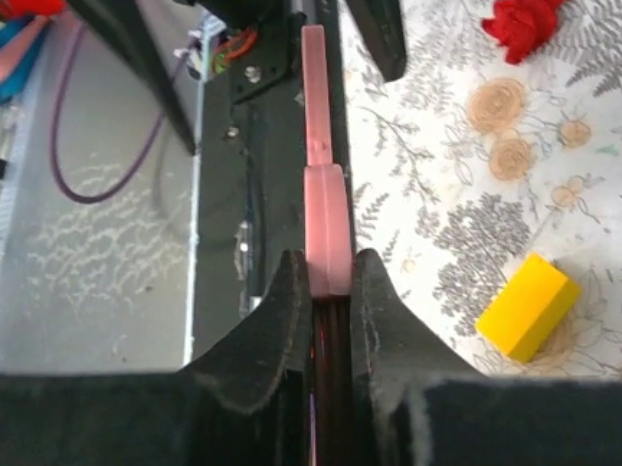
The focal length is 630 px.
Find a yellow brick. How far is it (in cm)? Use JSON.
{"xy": [520, 320], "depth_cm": 31.2}
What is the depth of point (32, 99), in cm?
86.1
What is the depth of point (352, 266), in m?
0.128
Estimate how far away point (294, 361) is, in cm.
8.2
